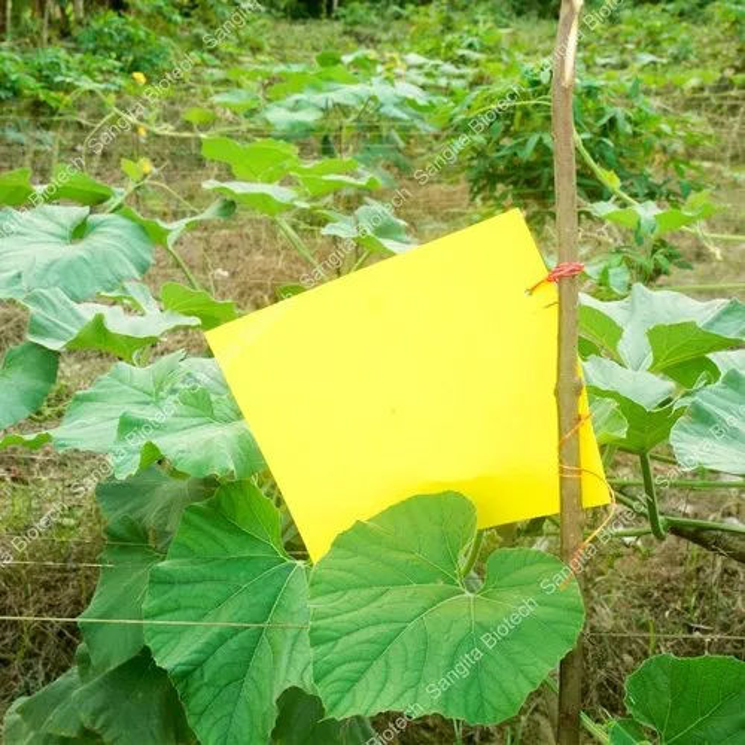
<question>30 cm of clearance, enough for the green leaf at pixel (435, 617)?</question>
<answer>yep</answer>
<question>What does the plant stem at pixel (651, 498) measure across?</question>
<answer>0.8 cm</answer>
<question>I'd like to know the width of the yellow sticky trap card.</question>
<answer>22.9 cm</answer>
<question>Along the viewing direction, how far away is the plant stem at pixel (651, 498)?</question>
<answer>128.6 cm</answer>
